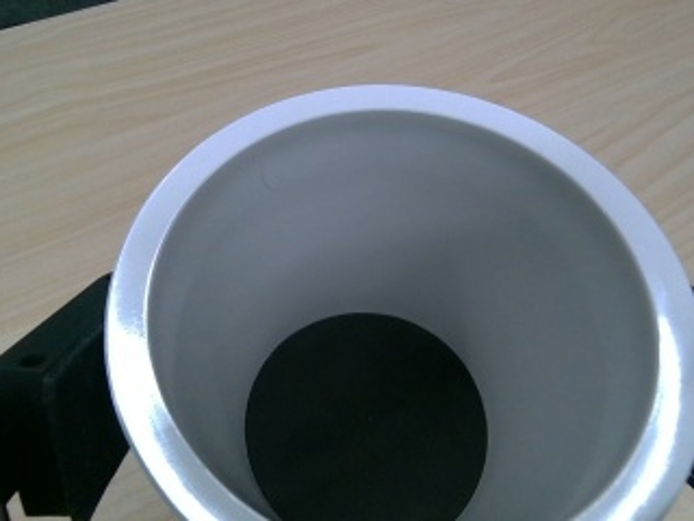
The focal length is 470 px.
From where the picture was taken, the point at (50, 287) is about 17.5 cm away.
The scene depth at the point at (211, 33) is 26.6 cm.
The actual distance between the point at (50, 287) and the point at (76, 94) is close to 11.5 cm.
distance from the point at (525, 257) to the point at (404, 478) is roughly 5.5 cm
As the crow flies, the point at (211, 33) to the point at (291, 463) is 24.6 cm.
Judging by eye, the point at (525, 257) is 9.1 cm from the camera.
Measured from the camera, the point at (404, 478) is 10.3 cm away.
